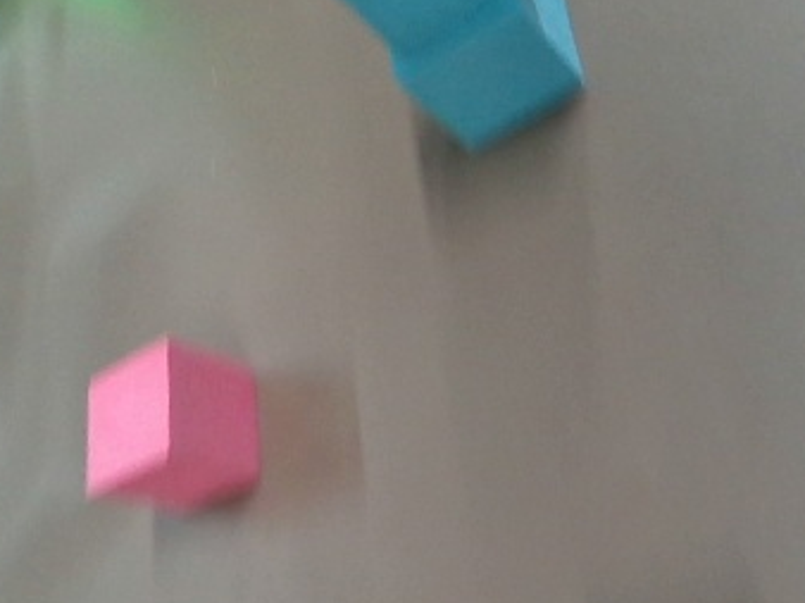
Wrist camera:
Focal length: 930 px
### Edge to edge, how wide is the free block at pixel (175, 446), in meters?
0.080 meters

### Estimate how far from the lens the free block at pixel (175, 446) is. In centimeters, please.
41.4 centimeters

